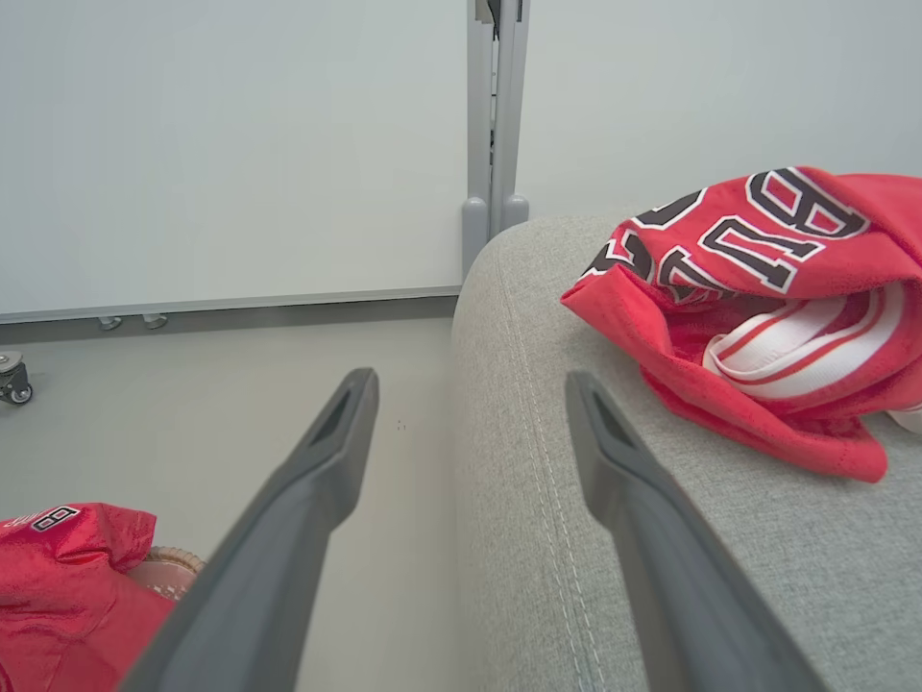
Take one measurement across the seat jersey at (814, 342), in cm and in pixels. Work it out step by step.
Physical span ≈ 12.9 cm
Edges: (803, 468), (830, 173)
Apparent span = √((830 − 803)² + (468 − 173)²) = 296 px
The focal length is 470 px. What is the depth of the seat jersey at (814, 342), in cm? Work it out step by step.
Distance = focal length × physical span ÷ apparent span = 470 × 12.9 ÷ 296 = 20.5 cm
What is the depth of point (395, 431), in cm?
68.1
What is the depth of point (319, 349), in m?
0.82
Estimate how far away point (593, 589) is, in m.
0.19
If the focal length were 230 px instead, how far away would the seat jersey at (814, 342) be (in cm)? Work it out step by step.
Distance = focal length × physical span ÷ apparent span = 230 × 12.9 ÷ 296 = 10.0 cm
